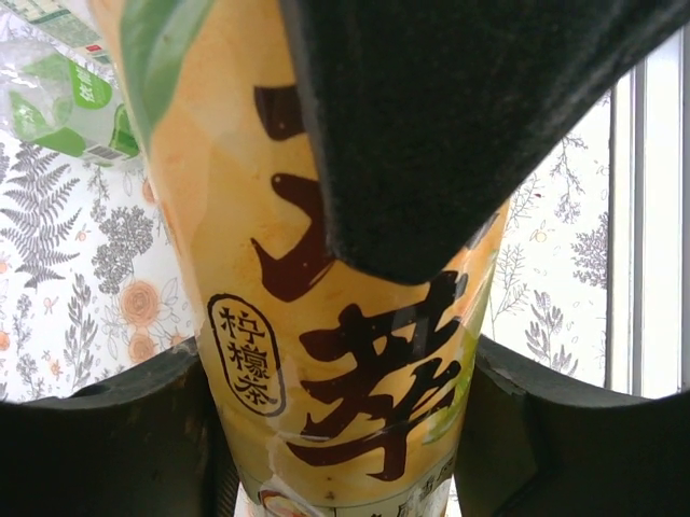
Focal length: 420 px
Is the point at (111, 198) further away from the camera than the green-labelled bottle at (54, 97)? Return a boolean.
True
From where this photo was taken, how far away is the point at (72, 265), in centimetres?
40.1 cm
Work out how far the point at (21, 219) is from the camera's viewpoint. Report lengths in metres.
0.419 m
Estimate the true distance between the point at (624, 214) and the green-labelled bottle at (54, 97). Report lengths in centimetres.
40.5 cm
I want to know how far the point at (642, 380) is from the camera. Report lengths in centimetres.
28.7 cm
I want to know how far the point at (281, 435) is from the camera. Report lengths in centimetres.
8.2 cm
